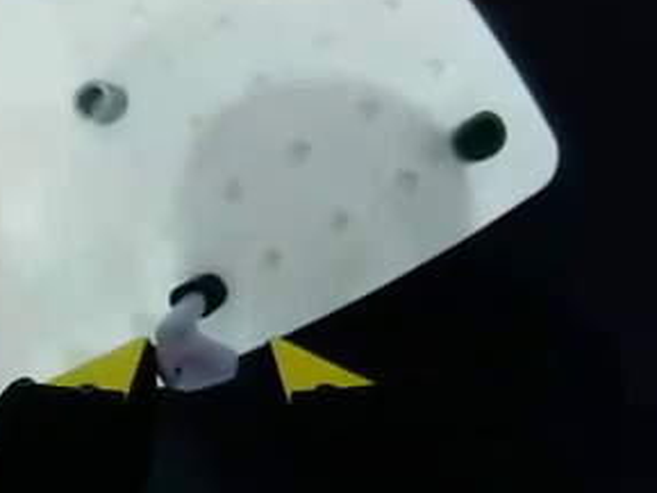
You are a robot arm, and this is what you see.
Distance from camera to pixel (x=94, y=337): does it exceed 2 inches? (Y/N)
Y.
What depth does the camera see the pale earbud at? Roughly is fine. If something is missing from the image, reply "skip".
4 inches.
